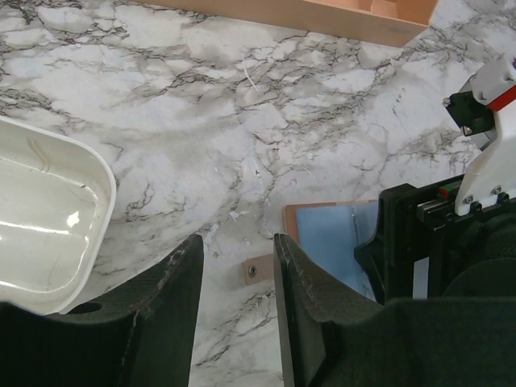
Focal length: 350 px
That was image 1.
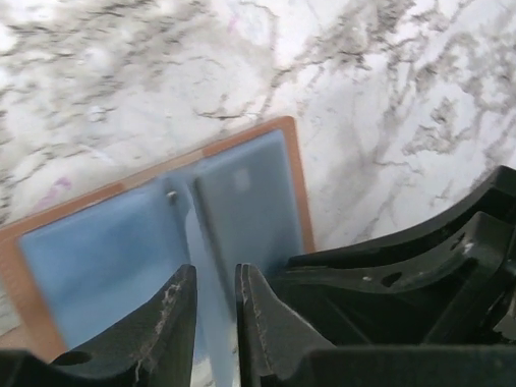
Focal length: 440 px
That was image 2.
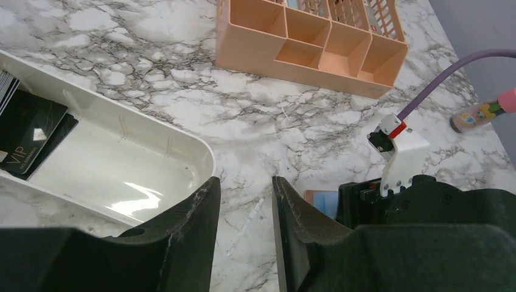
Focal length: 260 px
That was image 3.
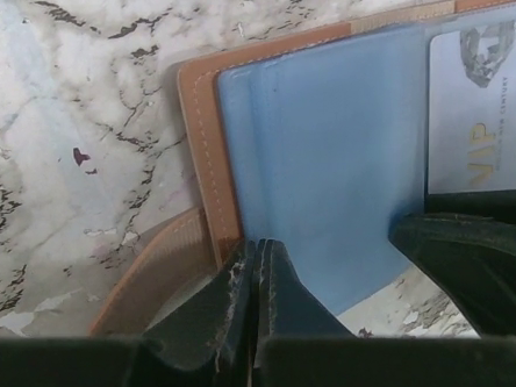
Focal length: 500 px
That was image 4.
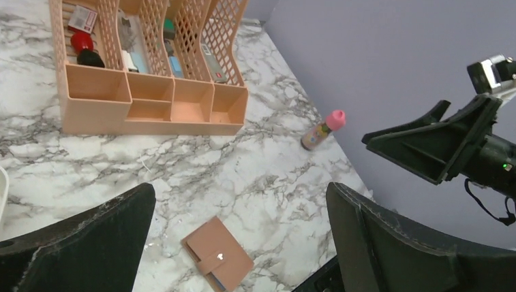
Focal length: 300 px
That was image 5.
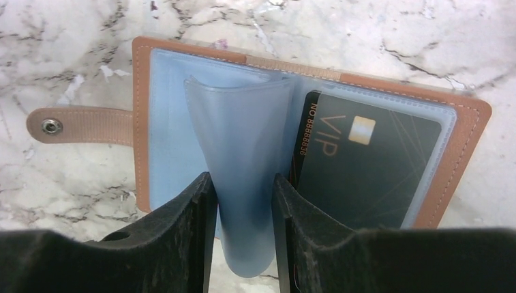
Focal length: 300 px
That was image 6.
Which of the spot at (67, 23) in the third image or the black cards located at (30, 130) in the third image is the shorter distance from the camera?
The black cards located at (30, 130) in the third image
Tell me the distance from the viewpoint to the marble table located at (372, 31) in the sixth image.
12.0 cm
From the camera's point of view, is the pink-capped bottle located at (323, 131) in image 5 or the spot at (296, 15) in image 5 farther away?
The spot at (296, 15) in image 5
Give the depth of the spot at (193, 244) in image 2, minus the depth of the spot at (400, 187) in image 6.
8.4 cm
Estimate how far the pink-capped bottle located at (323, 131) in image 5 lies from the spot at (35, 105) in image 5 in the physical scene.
56.9 cm
